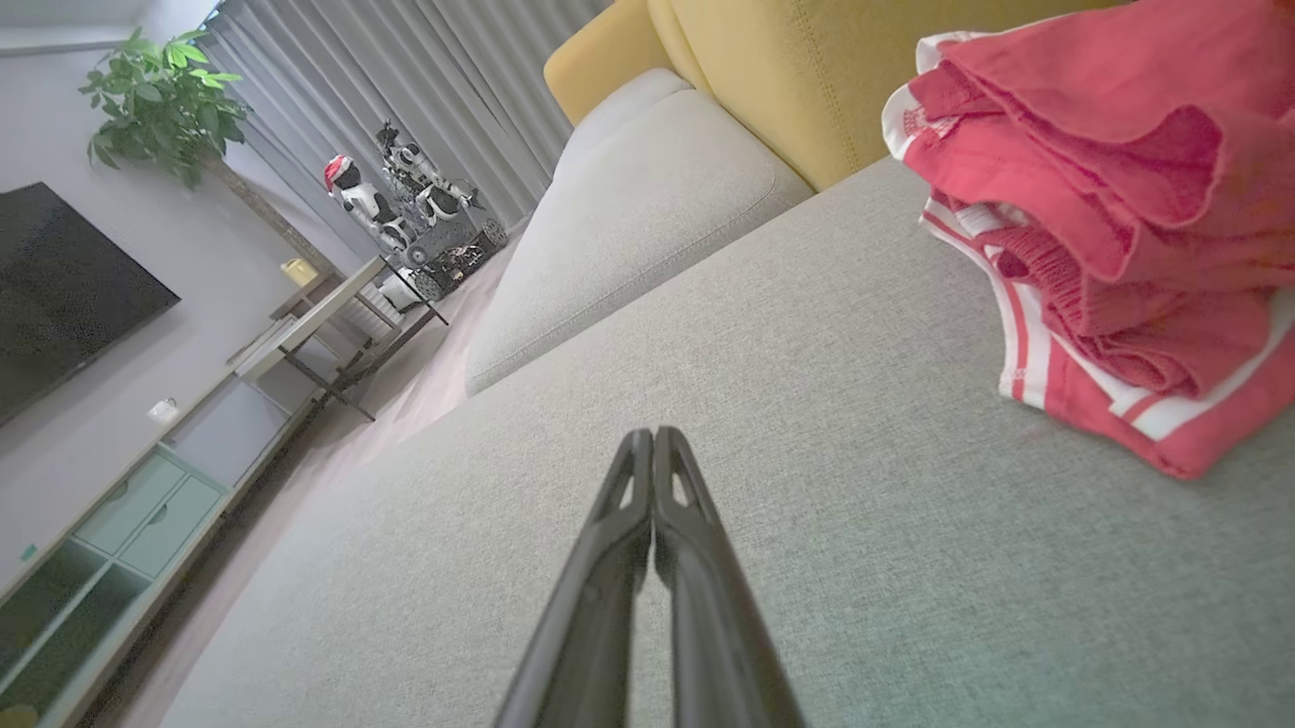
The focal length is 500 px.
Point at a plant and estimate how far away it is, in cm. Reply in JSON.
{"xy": [162, 102], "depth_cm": 246.4}
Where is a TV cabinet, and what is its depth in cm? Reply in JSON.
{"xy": [132, 516], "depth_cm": 174.9}
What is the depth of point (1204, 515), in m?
0.136
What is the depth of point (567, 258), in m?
0.744
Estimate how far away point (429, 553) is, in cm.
34.2
